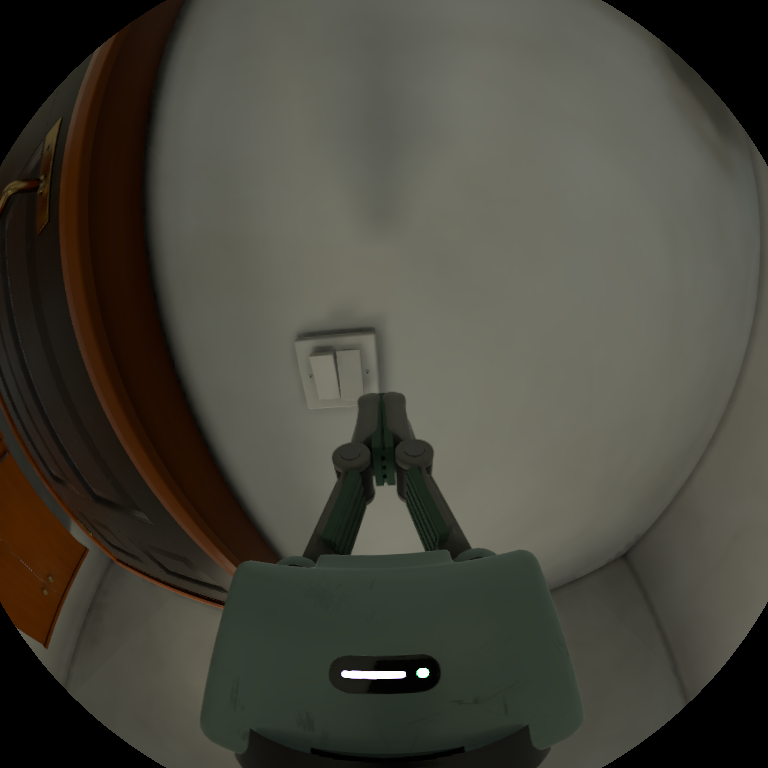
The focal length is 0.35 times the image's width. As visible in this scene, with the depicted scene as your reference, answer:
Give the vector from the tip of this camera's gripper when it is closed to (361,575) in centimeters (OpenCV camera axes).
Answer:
(-0.4, 1.8, -8.9)

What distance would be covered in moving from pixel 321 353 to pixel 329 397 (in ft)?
0.17

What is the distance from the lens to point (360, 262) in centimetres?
23.8

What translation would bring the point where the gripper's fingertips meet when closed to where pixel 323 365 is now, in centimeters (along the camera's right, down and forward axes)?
(-6.2, -4.1, 13.4)

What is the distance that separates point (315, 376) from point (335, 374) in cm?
2.2

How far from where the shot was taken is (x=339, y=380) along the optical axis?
0.920ft

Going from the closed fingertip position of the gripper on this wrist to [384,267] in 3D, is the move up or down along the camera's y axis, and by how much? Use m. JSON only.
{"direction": "up", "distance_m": 0.135}

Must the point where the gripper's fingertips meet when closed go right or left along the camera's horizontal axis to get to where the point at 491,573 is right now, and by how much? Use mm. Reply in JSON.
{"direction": "right", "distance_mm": 23}

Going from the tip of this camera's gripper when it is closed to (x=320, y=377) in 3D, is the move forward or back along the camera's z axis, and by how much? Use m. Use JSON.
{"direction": "forward", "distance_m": 0.143}

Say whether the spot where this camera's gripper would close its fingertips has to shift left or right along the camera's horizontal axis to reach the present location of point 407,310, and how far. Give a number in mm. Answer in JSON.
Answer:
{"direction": "right", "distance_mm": 24}

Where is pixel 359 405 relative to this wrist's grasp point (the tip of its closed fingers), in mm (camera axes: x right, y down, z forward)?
(-12, -11, -2)

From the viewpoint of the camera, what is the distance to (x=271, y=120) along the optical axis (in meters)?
0.16

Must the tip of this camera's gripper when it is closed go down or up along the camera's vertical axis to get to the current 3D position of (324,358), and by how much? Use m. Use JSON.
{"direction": "up", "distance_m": 0.047}

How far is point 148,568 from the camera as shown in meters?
0.45

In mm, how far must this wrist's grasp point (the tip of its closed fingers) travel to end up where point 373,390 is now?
160

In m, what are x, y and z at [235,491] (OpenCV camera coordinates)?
(-0.259, 0.187, 0.388)

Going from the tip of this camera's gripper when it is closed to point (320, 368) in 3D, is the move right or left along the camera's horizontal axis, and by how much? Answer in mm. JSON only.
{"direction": "left", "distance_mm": 65}

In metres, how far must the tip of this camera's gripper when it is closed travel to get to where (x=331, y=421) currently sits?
0.20

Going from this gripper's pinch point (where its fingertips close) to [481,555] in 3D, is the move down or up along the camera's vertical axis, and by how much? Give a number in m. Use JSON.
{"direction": "down", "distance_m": 0.024}
